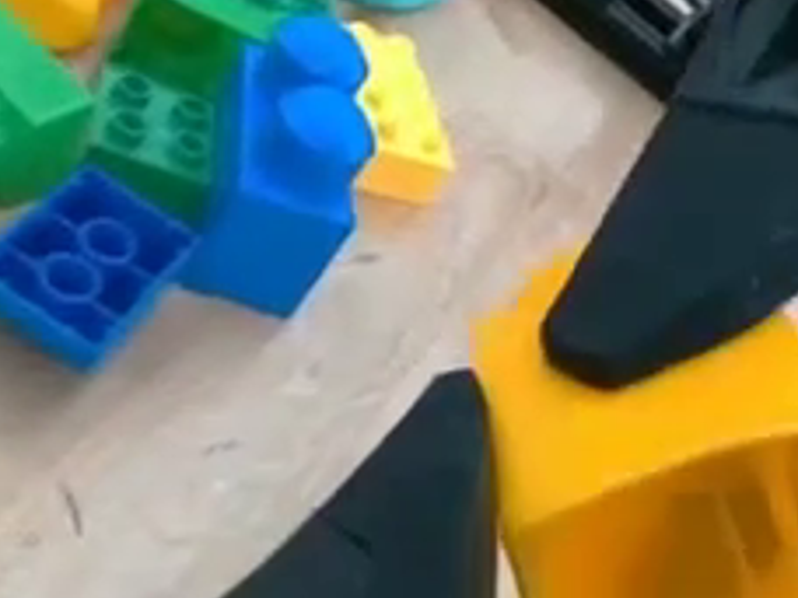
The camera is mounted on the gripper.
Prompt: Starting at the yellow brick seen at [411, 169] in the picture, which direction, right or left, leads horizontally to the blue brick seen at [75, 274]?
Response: Left.

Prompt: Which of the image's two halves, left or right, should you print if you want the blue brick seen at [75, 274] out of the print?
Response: Right.

